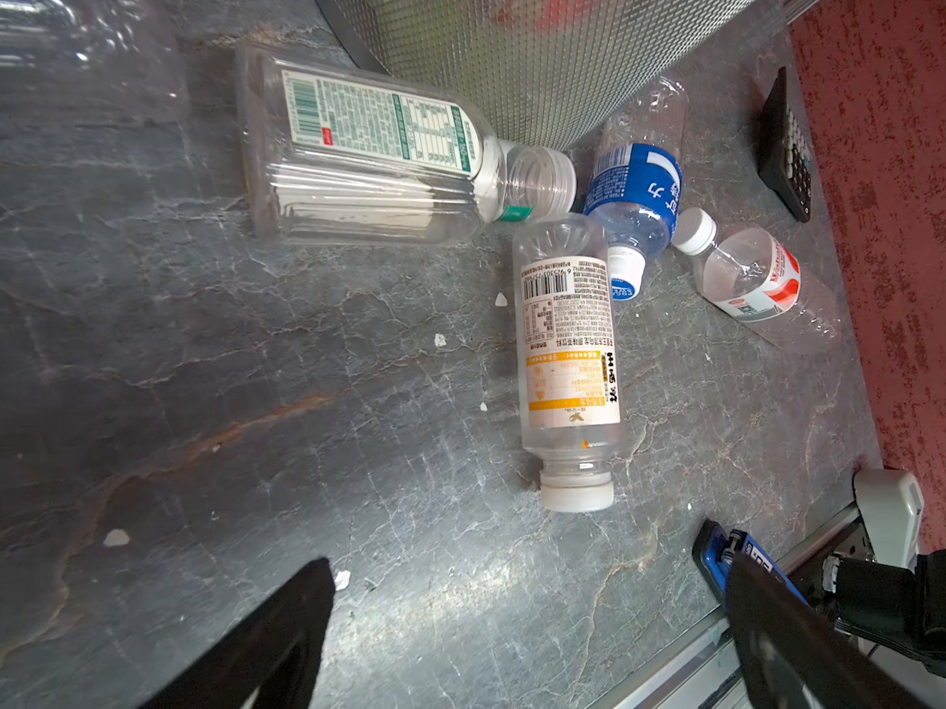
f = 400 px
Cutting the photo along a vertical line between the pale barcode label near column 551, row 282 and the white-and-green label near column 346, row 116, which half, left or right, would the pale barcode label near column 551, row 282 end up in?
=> right
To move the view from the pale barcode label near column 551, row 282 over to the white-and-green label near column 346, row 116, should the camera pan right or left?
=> left
